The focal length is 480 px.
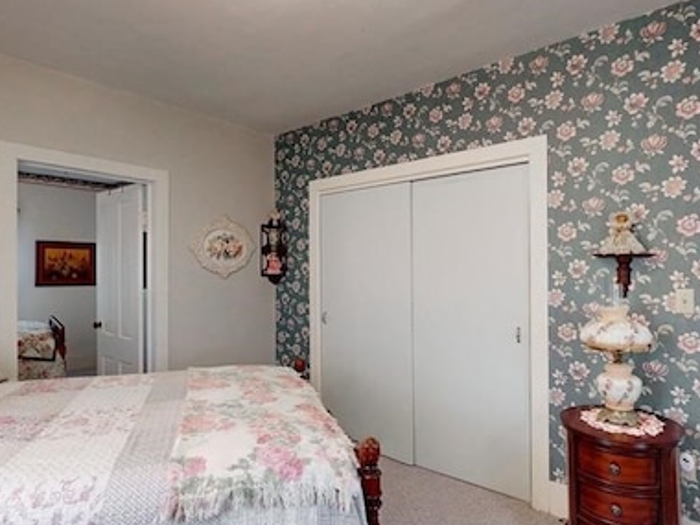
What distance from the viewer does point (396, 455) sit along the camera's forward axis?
3.32m

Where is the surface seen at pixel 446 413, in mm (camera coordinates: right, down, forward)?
(623, 960, 3016)

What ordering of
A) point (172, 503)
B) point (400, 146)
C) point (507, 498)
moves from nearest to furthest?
point (172, 503)
point (507, 498)
point (400, 146)

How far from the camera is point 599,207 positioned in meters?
2.30

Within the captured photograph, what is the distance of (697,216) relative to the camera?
2.01 meters

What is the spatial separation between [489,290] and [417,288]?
0.53m

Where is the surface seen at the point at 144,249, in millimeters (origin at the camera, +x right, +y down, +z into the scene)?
(-1440, -91, 3476)

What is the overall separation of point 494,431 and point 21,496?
231 centimetres

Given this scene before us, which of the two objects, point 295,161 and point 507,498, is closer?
point 507,498

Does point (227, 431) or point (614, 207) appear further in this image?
point (614, 207)

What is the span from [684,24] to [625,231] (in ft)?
3.05

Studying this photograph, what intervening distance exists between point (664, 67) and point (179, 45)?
2342 millimetres

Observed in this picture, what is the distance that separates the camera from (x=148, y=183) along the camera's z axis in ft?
11.2

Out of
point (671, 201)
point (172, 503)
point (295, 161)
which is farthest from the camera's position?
point (295, 161)

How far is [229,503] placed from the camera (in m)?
1.27

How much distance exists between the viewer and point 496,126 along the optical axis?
271 cm

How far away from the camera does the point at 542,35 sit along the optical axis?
2.37 m

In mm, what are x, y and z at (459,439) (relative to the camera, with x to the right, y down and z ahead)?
(691, 1102, 2954)

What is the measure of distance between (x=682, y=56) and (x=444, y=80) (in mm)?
1277

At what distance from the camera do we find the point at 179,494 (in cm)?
125

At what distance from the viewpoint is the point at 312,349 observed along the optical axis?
380cm

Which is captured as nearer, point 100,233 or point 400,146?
point 400,146

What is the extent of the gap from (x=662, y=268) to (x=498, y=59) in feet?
4.65
